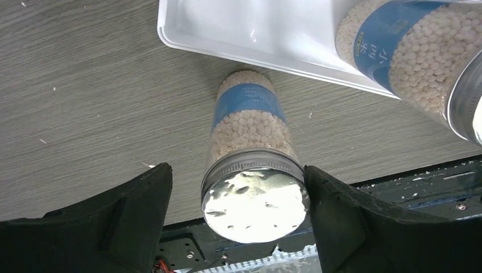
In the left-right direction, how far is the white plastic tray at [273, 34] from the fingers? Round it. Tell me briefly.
3 cm right, approximately.
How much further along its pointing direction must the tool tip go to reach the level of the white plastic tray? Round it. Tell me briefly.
Looks like 13 cm.
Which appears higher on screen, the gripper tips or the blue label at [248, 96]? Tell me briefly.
In the frame, the blue label at [248, 96] appears higher than the gripper tips.
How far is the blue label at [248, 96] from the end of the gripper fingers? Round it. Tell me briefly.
roughly 5 cm
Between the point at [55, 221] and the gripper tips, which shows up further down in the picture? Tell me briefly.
The point at [55, 221] is further down in the picture.
